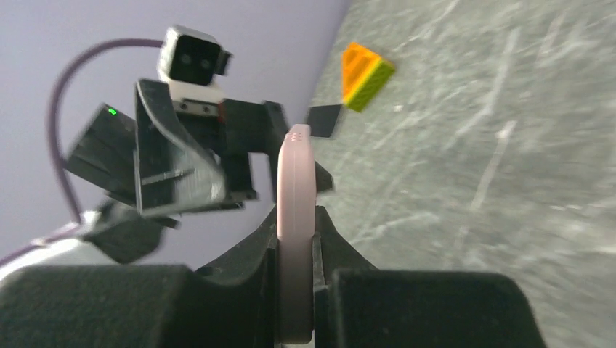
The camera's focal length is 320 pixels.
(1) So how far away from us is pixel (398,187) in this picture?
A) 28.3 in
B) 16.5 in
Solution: B
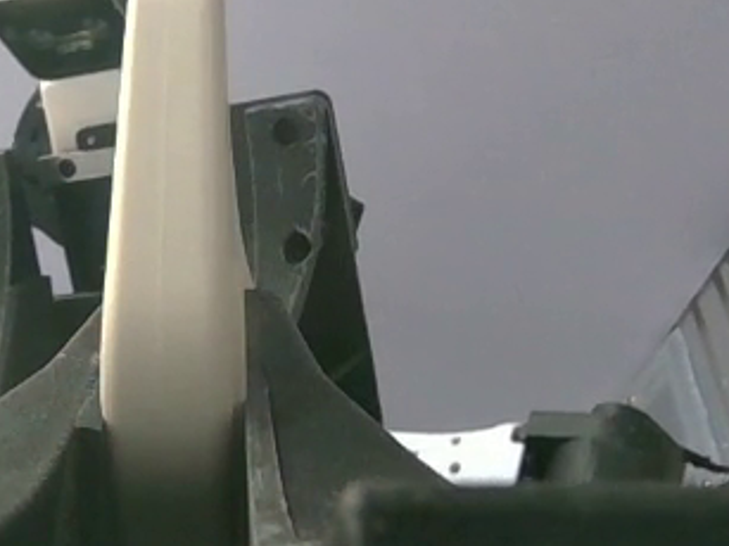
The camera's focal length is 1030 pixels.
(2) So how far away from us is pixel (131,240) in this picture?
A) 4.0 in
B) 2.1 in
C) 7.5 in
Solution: A
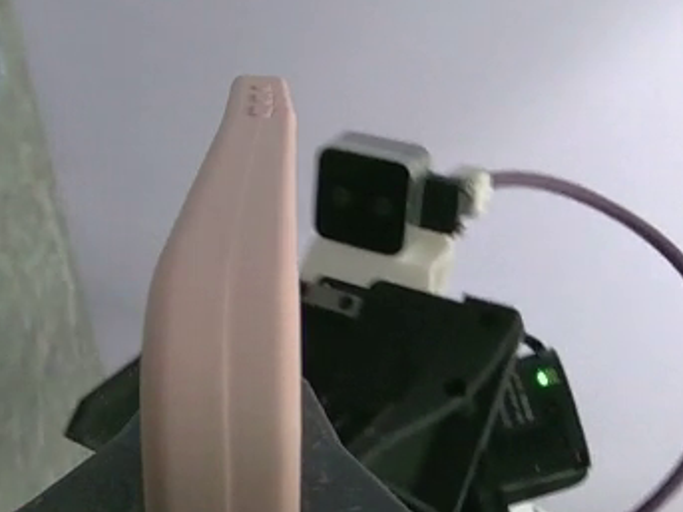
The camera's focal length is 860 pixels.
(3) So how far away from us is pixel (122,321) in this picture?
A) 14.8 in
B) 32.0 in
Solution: B
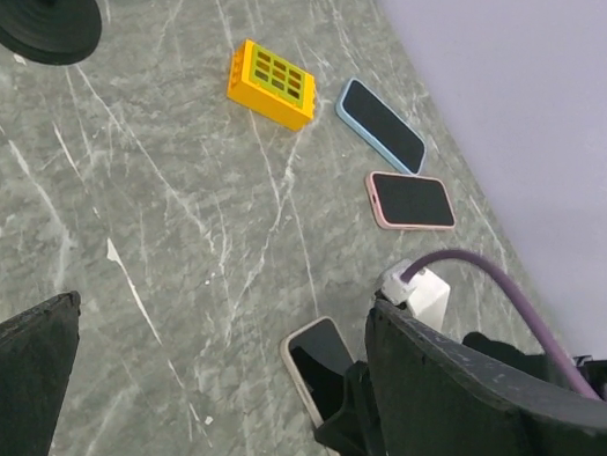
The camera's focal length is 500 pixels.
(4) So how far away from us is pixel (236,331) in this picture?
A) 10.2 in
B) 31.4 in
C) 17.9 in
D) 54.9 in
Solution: C
